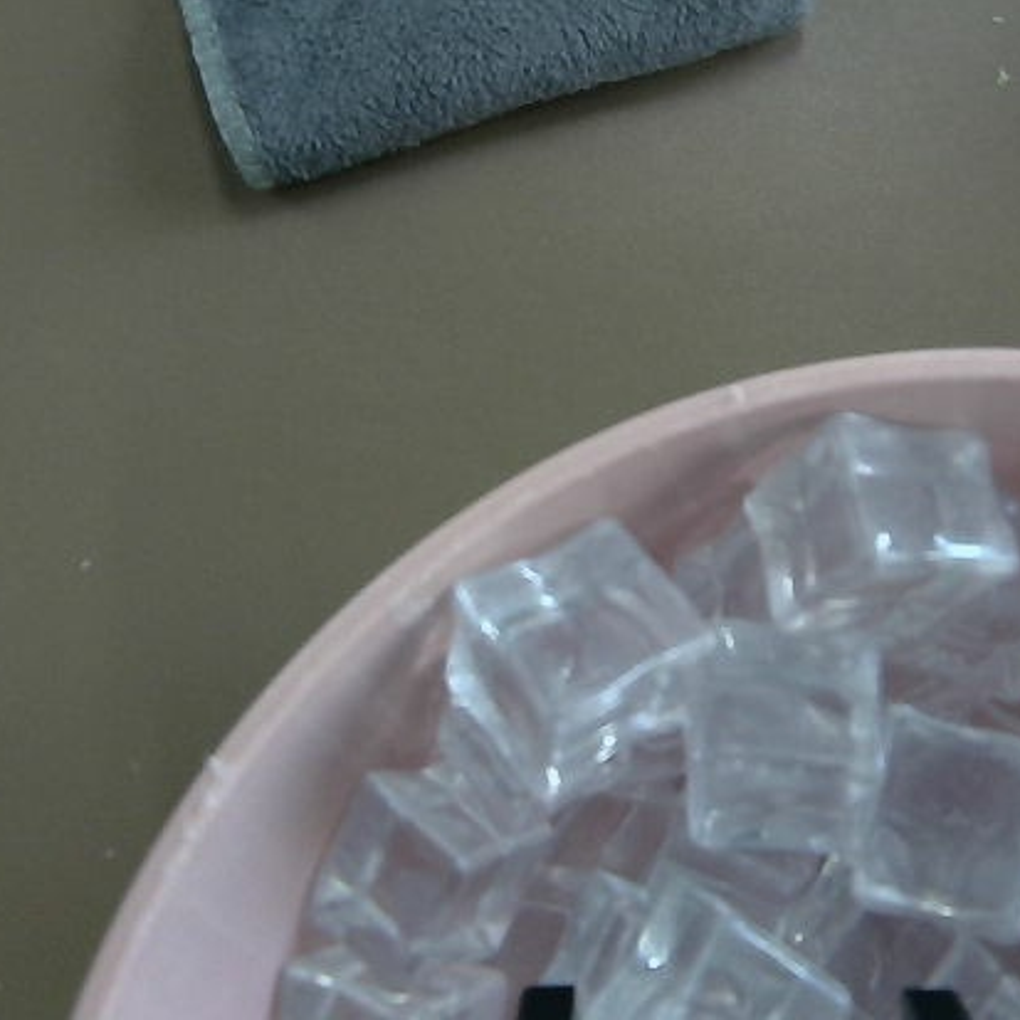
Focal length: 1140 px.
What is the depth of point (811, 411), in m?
0.13
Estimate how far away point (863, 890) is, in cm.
14.1
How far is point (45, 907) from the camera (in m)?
0.21
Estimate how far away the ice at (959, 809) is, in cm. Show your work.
Actual size: about 2.3 cm
Endpoints: (933, 914), (979, 729)
Size in pixels = sqrt((979 - 933)^2 + (914 - 729)^2) = 191 px
Depth = focal length * actual size / size in pixels = 1140 * 2.3 / 191 = 13.7 cm
